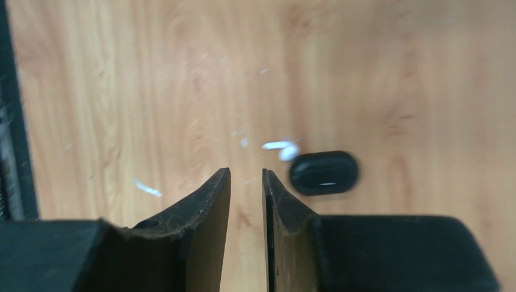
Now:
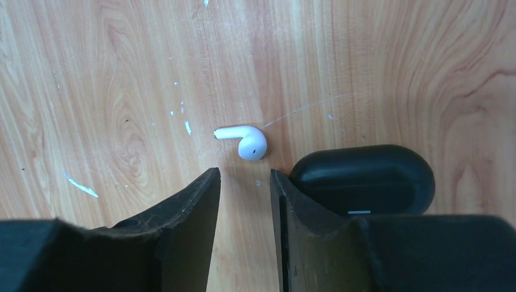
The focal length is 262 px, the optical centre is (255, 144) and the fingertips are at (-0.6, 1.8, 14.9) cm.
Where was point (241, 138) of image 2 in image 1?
[281, 148]
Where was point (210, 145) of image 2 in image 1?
[258, 153]
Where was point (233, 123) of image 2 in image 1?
[275, 140]
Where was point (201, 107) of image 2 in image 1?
[254, 130]
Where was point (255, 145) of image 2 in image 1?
[292, 151]
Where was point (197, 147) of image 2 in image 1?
[249, 155]
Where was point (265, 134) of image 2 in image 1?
[299, 145]
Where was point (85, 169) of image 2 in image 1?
[154, 174]
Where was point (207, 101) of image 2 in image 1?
[259, 126]
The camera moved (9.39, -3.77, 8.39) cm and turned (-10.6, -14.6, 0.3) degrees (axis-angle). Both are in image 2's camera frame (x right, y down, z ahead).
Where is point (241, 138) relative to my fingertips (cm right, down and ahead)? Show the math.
Match in image 1: (281, 148)
Lens distortion: small
Without the rotation = (281, 148) rotated by (10.6, 14.6, -0.3) degrees = (353, 97)
Disparity in x = 353 - 241 = 112 px
Pixels from centre = 353 - 255 = 98 px
Depth = (focal length · move right - pixels from centre · move ahead) / disparity = (262 · 9.39 - 98 · 8.39) / 112 = (2460.18 - 822.22) / 112 = 1637.96 / 112 = 14.6 cm
Right of the camera = (x - centre x) · depth / focal length = (241 - 255) · 14.6 / 262 = -0.8 cm
Down from the camera = (y - centre y) · depth / focal length = (138 - 144) · 14.6 / 262 = -0.3 cm
From the fingertips = (right, down, depth) - fingertips = (-0.8, -0.3, 14.6) - (-0.6, 1.8, 14.9) = (-0.2, -2.1, -0.3) cm
Between the fingers? maybe
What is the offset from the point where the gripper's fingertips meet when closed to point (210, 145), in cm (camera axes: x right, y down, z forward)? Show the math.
Match in image 1: (258, 153)
Lens distortion: small
Without the rotation = (258, 153) rotated by (10.6, 14.6, -0.3) degrees = (327, 103)
Disparity in x = 327 - 210 = 117 px
Pixels from centre = 327 - 255 = 72 px
Depth = (focal length · move right - pixels from centre · move ahead) / disparity = (262 · 9.39 - 72 · 8.39) / 117 = (2460.18 - 604.08) / 117 = 1856.1 / 117 = 15.9 cm
Right of the camera = (x - centre x) · depth / focal length = (210 - 255) · 15.9 / 262 = -2.7 cm
Down from the camera = (y - centre y) · depth / focal length = (145 - 144) · 15.9 / 262 = 0.1 cm
From the fingertips = (right, down, depth) - fingertips = (-2.7, 0.1, 15.9) - (-0.6, 1.8, 14.9) = (-2.1, -1.7, 1.0) cm
Between the fingers? no
